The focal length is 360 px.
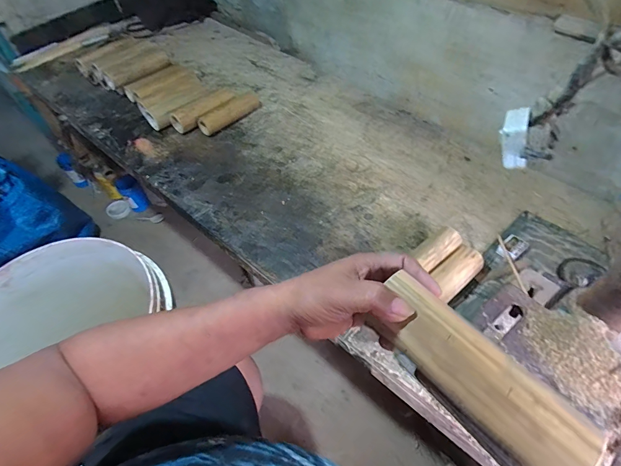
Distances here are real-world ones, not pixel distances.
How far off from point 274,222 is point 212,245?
655 millimetres

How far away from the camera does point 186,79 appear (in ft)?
3.351

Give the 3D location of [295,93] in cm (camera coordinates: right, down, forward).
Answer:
(-4.4, -42.3, 108.2)

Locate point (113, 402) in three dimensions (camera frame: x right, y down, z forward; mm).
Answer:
(-179, 154, 325)

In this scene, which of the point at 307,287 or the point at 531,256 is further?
the point at 531,256

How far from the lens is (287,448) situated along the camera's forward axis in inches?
15.91

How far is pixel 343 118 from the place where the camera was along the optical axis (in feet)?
3.284

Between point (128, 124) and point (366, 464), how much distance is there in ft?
3.608

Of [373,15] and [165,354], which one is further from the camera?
[373,15]

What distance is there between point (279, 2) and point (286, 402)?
4.055ft

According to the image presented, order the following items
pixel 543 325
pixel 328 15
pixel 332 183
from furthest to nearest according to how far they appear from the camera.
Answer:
pixel 328 15
pixel 332 183
pixel 543 325

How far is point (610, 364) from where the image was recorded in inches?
12.58

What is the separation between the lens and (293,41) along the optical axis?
122.3cm

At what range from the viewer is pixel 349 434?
972 millimetres

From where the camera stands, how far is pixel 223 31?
1.285 meters

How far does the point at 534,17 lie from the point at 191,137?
0.828 meters

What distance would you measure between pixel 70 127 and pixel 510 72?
1207 millimetres

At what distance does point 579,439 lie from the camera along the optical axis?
237 millimetres

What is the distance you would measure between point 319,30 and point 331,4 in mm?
104

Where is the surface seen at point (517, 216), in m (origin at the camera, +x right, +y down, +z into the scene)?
(0.453, -0.036, 0.784)

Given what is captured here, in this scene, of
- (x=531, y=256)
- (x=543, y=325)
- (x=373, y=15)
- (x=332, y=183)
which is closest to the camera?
(x=543, y=325)

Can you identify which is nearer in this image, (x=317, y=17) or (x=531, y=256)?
(x=531, y=256)

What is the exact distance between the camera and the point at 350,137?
0.940 metres
